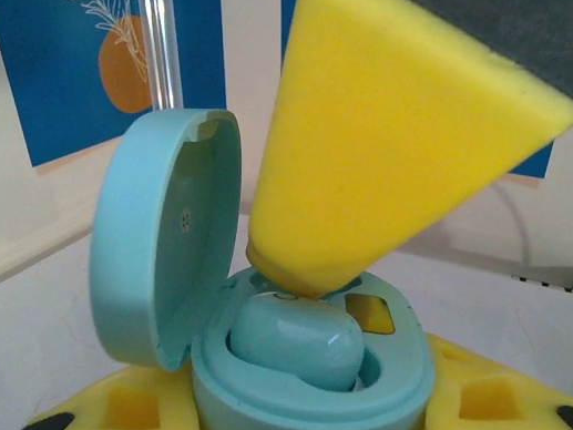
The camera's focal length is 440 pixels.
Q: camera to the case @ x=313, y=413 distance pls
In cm, please. Number only.
A: 5.5
Q: Please give distance of the case @ x=313, y=413 from the spot at x=6, y=393. In cm, please. Number only.
A: 49.6
Q: What's the distance between the spot at x=360, y=48 and the blue earbud @ x=296, y=344, in cm? Number only.
A: 4.1
Q: Need depth of the spot at x=533, y=351 from the camera. In cm, please. Number only.
A: 47.7
Q: Looking at this photo, is the spot at x=6, y=393 or the blue earbud @ x=296, y=344 farther from where the picture was taken?
A: spot at x=6, y=393
Q: Is the gap between the camera and the spot at x=337, y=223 smaller than 4 centimeters? Reply YES or NO.
A: NO
